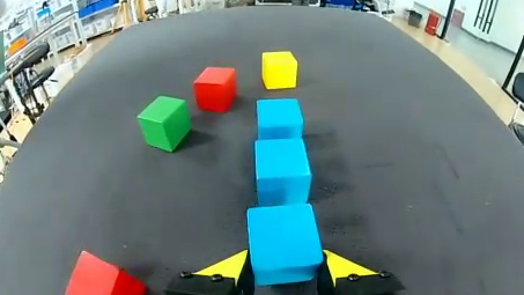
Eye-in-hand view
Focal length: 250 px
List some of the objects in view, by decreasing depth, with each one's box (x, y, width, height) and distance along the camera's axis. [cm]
- black trash bin: [408, 9, 14, 19]; 347.3 cm
- red box: [425, 13, 16, 23]; 327.1 cm
- yellow cube: [263, 51, 35, 39]; 22.7 cm
- red cube: [194, 67, 43, 45]; 19.5 cm
- green cube: [138, 96, 53, 56]; 15.7 cm

